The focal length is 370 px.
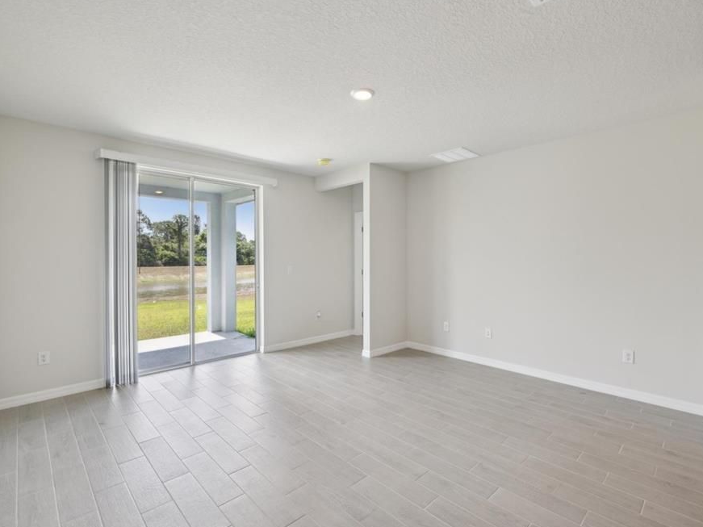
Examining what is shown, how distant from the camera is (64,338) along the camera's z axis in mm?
3753

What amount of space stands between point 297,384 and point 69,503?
2.13 meters

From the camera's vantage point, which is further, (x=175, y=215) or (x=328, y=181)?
(x=328, y=181)

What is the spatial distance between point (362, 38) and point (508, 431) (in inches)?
117

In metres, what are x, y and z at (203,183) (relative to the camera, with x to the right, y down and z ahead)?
(-1.93, -1.04, 4.89)

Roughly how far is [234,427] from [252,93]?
2654 millimetres

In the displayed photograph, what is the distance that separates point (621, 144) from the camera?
3.55 meters

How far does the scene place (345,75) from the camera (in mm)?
2613

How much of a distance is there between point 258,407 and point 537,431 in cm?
237

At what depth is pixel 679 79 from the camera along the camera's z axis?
262cm

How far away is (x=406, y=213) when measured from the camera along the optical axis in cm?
563

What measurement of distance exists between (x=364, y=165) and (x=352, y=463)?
3.80m

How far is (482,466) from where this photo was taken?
240 centimetres

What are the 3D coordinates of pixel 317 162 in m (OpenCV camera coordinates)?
(-0.45, -1.37, 5.04)

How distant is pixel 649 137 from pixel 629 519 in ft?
10.5

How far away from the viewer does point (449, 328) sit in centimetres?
506

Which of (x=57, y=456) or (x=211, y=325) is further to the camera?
(x=211, y=325)

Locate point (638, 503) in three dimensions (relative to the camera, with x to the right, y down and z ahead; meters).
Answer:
(1.59, 1.33, 2.01)

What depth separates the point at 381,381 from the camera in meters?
4.08

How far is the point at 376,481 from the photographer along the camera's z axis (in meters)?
2.27

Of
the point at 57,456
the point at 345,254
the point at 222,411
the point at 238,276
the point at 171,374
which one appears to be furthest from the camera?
the point at 345,254

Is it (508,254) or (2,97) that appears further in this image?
(508,254)

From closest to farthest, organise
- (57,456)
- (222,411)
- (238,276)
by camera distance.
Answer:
(57,456)
(222,411)
(238,276)
